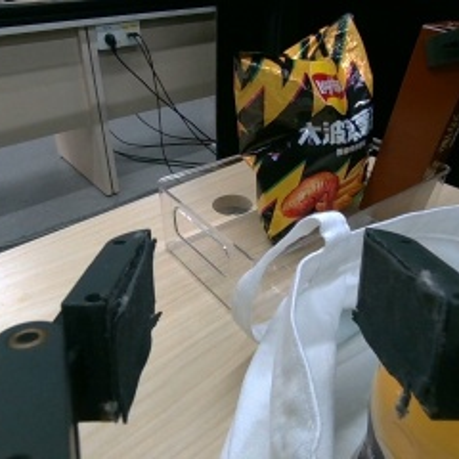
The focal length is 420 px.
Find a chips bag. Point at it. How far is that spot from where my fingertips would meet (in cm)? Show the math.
Where the fingertips would meet: pixel (259, 257), depth ≈ 11.4 cm
Chips bag: pixel (303, 90), depth ≈ 35.8 cm
Forward = object depth - fingertip depth = 35.8 - 11.4 = 24.4 cm
Right of the fingertips ≈ 5.9 cm
Down from the fingertips ≈ -12.7 cm
Straight-line distance = √(forward² + right² + down²) = √(24.4² + 5.9² + (-12.7)²) = 28.1 cm
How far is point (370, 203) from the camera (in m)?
0.43
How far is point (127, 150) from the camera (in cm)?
214.3
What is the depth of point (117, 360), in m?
0.07
